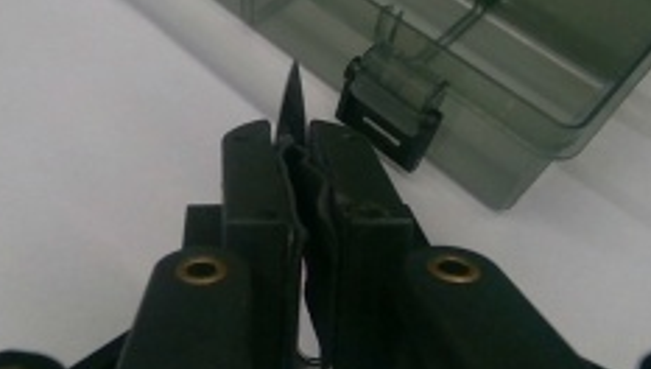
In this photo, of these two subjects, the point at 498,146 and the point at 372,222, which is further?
the point at 498,146

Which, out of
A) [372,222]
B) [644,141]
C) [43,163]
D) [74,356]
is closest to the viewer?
[372,222]

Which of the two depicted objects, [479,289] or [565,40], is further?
[565,40]

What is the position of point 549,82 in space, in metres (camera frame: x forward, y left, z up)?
(0.197, -0.068, 0.032)

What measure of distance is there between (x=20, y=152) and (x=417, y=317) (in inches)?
5.33

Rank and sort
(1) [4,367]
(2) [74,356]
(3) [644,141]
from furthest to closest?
1. (3) [644,141]
2. (2) [74,356]
3. (1) [4,367]

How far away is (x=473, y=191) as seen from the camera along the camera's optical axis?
172mm

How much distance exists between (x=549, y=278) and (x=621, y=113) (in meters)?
0.06

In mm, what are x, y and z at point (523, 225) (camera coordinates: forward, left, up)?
(171, -52, -10)

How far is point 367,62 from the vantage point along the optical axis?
15.1cm

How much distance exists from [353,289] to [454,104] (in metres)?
0.08

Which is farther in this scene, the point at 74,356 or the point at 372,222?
the point at 74,356

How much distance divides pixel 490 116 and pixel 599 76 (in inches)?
2.95

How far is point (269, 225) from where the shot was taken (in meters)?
0.07

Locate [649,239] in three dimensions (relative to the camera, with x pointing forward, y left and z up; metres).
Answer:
(0.175, -0.084, -0.014)

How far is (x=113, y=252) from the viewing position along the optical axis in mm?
151

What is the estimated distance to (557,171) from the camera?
18.2 centimetres

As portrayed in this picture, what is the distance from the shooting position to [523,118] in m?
0.14

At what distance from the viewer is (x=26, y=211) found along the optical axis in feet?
0.50

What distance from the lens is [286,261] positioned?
0.242ft

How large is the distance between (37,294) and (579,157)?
0.500 ft

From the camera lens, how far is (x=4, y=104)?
168 millimetres

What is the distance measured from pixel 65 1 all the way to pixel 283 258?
6.29 inches
